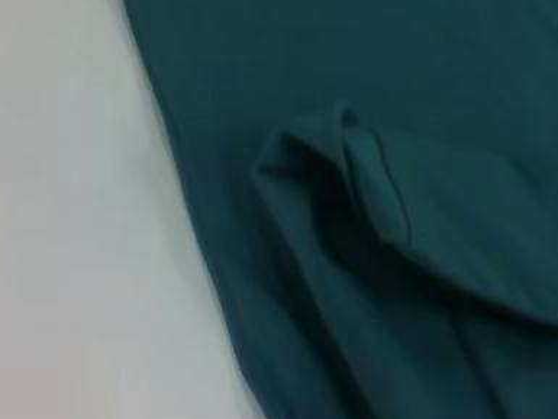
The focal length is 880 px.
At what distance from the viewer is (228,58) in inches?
11.68

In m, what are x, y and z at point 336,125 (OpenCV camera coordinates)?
(0.018, -0.026, 0.270)

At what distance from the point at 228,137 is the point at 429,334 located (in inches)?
3.36

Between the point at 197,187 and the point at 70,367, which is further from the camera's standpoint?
the point at 197,187

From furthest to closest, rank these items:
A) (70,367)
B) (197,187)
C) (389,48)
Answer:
1. (389,48)
2. (197,187)
3. (70,367)

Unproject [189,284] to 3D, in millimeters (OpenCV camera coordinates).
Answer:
(-24, 21, 244)

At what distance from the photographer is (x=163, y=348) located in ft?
0.759

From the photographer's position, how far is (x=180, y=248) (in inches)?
9.86

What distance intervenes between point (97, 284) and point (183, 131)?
5.8 cm

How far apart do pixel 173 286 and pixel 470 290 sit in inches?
3.33

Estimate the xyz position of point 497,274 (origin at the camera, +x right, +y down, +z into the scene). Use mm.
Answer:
(65, 19, 261)

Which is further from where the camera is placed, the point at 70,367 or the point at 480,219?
the point at 480,219

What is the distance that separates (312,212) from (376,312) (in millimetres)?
36

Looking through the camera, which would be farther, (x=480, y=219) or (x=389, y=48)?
(x=389, y=48)

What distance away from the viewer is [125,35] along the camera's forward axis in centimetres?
29.5

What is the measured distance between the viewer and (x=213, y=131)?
0.897 feet

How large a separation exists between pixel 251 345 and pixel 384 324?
38 millimetres

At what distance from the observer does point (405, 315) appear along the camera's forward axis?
0.828 ft

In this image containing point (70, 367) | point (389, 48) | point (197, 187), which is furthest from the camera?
point (389, 48)

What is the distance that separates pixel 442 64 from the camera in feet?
1.058

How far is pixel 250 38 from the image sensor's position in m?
0.306

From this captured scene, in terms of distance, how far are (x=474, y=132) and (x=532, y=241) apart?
4.7 centimetres

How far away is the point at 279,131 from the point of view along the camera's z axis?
0.898 feet
